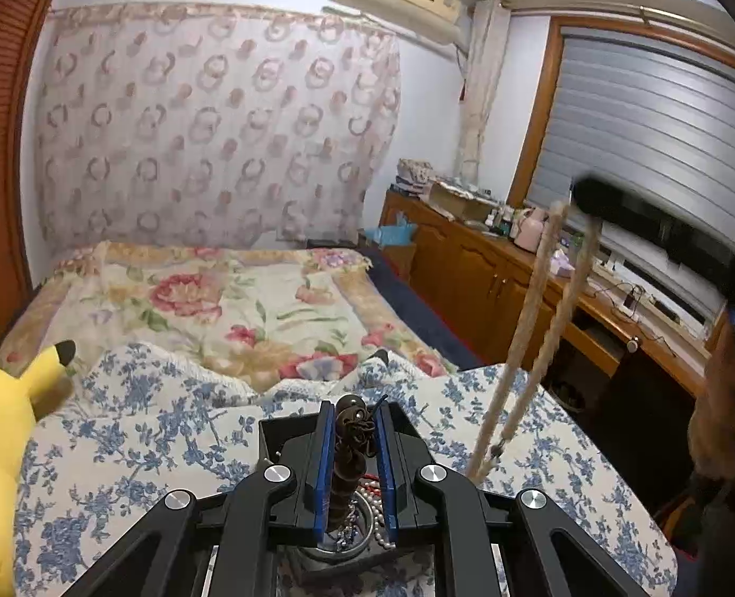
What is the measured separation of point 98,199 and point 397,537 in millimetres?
2144

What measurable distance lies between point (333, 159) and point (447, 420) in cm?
195.5

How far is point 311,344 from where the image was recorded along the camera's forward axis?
880 millimetres

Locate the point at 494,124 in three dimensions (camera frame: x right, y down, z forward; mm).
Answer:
(877, -1214, 1906)

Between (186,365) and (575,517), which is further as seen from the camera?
(186,365)

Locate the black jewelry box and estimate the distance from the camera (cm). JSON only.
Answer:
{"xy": [276, 430], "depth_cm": 23.9}

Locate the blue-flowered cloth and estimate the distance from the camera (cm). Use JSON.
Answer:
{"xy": [144, 446], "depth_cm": 22.6}

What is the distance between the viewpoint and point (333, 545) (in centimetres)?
16.8

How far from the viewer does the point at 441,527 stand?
0.197 feet

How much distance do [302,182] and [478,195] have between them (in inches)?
42.67

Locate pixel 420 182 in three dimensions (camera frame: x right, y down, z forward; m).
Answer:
(0.359, -0.786, 2.093)

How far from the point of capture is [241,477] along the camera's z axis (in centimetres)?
23.6

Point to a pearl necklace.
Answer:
[378,519]

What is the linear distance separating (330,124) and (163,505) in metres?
2.14

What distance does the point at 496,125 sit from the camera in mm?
1895

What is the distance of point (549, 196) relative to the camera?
1.71 meters

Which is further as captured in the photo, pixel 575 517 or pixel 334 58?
pixel 334 58

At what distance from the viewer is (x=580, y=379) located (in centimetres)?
132.7

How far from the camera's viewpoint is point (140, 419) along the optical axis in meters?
0.25

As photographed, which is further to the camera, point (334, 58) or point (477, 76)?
point (477, 76)

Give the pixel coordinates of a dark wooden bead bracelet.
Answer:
(351, 457)
